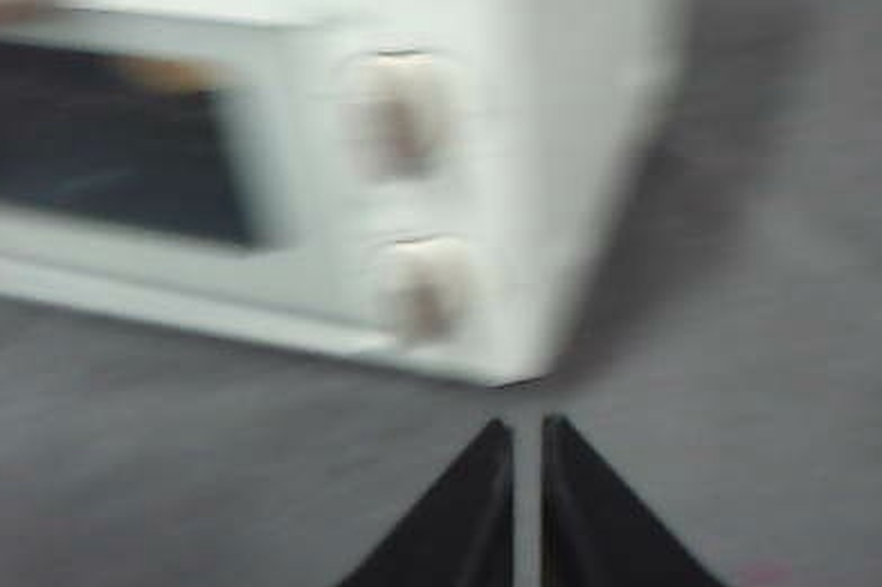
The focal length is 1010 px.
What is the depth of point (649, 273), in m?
0.456
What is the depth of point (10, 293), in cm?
47.6
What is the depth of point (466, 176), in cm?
31.5
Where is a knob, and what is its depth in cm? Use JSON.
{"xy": [426, 273], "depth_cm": 33.9}
